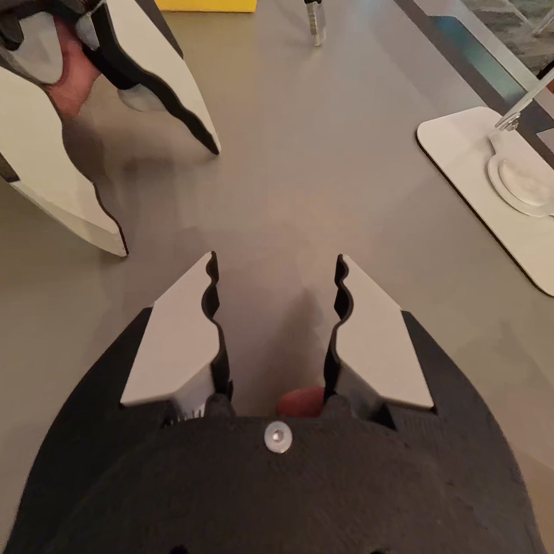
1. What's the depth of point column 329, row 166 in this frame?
8 in
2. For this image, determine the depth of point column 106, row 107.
7 in
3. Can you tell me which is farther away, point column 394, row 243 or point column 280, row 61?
Point column 280, row 61
